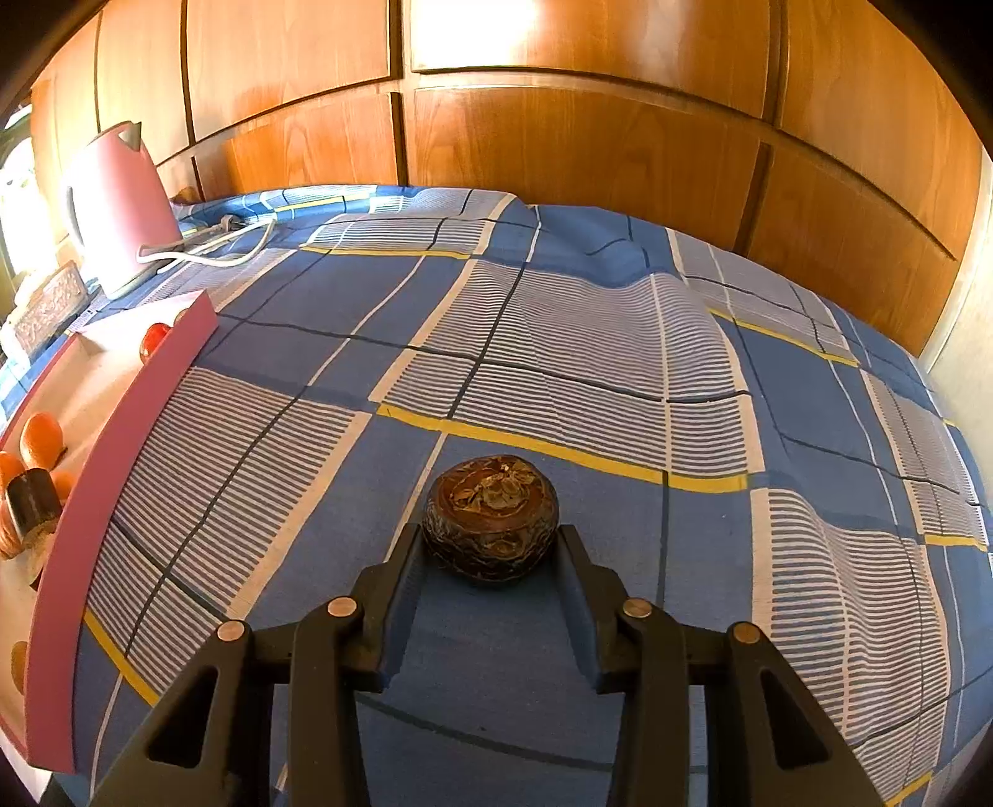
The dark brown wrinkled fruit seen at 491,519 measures 42mm across.
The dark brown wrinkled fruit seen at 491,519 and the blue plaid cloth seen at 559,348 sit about 120mm from each other.
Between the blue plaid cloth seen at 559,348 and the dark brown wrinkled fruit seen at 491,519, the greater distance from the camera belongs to the blue plaid cloth.
